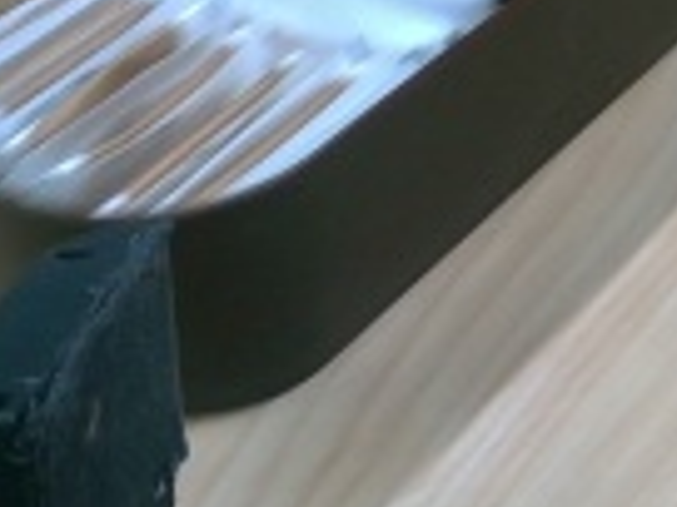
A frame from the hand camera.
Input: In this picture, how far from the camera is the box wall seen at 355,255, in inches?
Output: ~8.7 in.
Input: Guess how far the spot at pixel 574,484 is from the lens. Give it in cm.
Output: ~21.5 cm.
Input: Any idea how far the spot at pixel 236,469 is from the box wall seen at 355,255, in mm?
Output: ~50 mm.
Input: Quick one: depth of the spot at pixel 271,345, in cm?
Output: ~21.9 cm.
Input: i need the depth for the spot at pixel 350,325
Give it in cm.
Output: ~23.6 cm.
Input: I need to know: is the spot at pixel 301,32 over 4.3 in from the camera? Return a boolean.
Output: True
